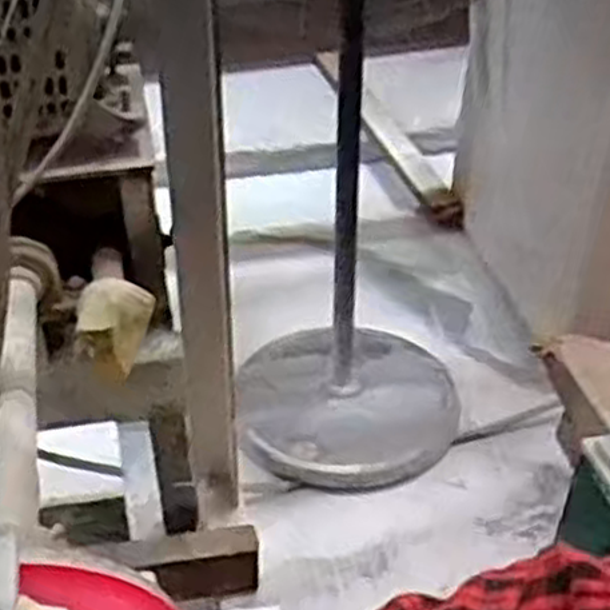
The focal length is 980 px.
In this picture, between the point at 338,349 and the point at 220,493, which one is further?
the point at 338,349

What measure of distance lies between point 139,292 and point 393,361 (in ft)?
2.919

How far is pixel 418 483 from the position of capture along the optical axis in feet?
5.465

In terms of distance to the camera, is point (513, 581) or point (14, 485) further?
point (14, 485)

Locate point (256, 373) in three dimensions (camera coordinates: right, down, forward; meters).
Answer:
(-0.092, 0.129, 1.849)

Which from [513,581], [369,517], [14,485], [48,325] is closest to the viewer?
[513,581]

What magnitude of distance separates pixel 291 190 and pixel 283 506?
1014mm

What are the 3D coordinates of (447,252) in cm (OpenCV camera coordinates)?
(29.9, -10.9, 214.4)

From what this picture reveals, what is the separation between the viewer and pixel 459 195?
2294mm

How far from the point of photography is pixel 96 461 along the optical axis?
145.0cm

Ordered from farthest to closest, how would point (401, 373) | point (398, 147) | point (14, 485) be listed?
point (398, 147)
point (401, 373)
point (14, 485)

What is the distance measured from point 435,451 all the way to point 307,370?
27.7cm

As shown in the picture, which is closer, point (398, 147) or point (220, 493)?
point (220, 493)

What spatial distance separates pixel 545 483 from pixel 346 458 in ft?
1.061

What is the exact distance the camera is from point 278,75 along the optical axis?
101.58 inches

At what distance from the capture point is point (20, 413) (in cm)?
89.7

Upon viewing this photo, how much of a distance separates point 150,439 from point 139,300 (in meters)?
0.272

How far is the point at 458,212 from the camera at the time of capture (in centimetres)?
225.3

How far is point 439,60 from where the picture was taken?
2854 millimetres

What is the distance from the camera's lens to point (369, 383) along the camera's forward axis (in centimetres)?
176.4

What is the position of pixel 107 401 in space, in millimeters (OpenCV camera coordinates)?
(-255, 124, 1240)

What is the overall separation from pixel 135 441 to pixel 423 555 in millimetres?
568

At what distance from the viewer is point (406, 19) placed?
1.589 metres
